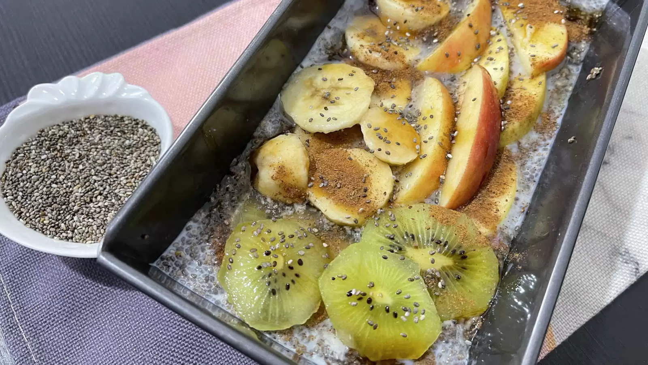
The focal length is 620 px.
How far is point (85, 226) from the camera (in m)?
0.27
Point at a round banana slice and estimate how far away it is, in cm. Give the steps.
Position in the image: (327, 97)
Edge pixels: (282, 105), (372, 89)
Apparent size = sqrt((372 - 282)^2 + (105 - 89)^2) = 91 px
True size ≈ 4.0 cm
Distance from the camera = focal length * true size / apparent size = 620 * 4.0 / 91 = 27.3 cm
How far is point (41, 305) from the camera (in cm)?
26.2
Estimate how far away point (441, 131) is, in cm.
26.2
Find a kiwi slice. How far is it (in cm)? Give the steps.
Position in the image: (440, 254)
Edge pixels: (381, 210), (491, 296)
Apparent size = sqrt((491 - 381)^2 + (296 - 210)^2) = 140 px
True size ≈ 5.5 cm
Distance from the camera = focal length * true size / apparent size = 620 * 5.5 / 140 = 24.4 cm
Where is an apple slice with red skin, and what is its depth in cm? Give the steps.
Position in the image: (472, 139)
Edge pixels: (458, 207), (487, 71)
Apparent size = sqrt((487 - 458)^2 + (207 - 71)^2) = 139 px
True size ≈ 5.8 cm
Distance from the camera = focal length * true size / apparent size = 620 * 5.8 / 139 = 25.9 cm
